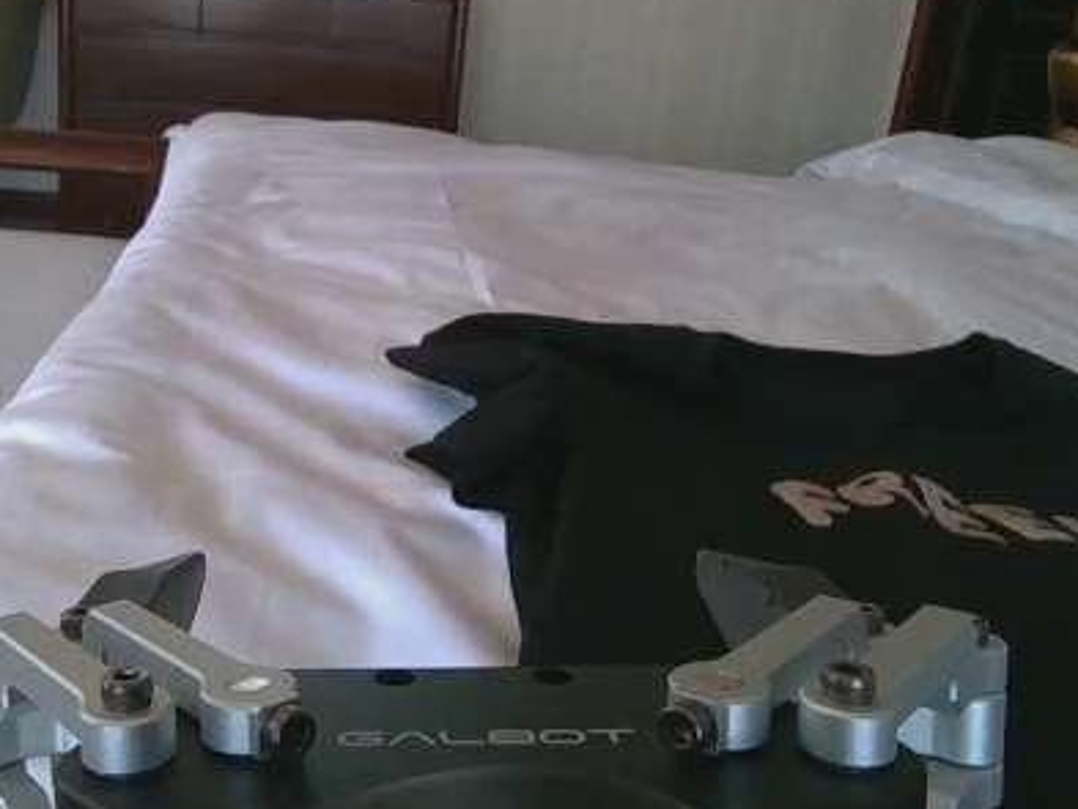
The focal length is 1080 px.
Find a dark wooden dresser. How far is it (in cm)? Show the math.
Location: (174, 37)
Opposite edges: (62, 39), (462, 52)
Size in pixels = sqrt((462 - 62)**2 + (52 - 39)**2) = 400 px
True size ~ 112.5 cm
Depth = focal length * true size / size in pixels = 1080 * 112.5 / 400 = 303.8 cm
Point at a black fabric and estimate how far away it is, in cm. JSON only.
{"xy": [966, 475], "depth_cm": 58.9}
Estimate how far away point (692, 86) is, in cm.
364.4
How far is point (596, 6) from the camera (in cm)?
354.6
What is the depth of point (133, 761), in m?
0.14
